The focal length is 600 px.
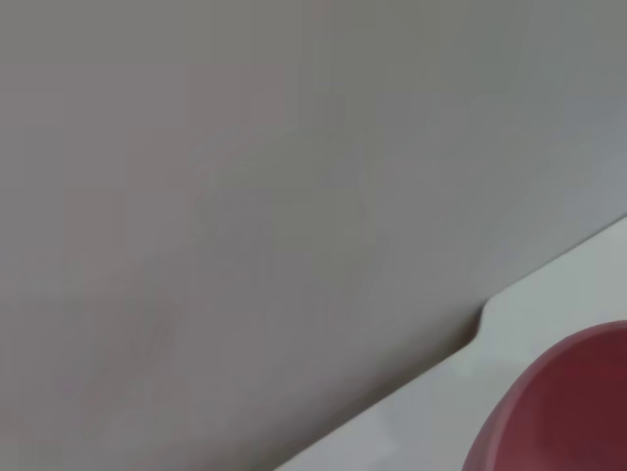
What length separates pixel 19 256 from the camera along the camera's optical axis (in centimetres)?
20.9

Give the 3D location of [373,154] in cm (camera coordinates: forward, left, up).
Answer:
(29.7, -3.3, 4.2)

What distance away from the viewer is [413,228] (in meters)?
0.353

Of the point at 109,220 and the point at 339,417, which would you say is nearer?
the point at 109,220

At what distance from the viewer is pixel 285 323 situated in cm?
32.2

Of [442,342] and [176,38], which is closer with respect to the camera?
[176,38]

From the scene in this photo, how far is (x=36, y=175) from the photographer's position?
0.198 m

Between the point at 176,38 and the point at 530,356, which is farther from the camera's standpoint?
the point at 530,356

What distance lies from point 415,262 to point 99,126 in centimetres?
22.7

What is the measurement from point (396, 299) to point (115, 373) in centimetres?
18.6

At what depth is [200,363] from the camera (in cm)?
29.5

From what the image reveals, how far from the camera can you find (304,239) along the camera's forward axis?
0.297 meters

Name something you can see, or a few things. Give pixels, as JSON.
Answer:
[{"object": "bowl", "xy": [567, 412]}]

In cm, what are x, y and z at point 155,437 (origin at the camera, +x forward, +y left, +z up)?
(30.1, 7.6, -10.0)

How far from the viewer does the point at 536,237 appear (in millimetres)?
466

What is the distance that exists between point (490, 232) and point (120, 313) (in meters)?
0.266

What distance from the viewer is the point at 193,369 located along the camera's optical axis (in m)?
0.294

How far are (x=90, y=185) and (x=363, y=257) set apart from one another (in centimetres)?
16.8
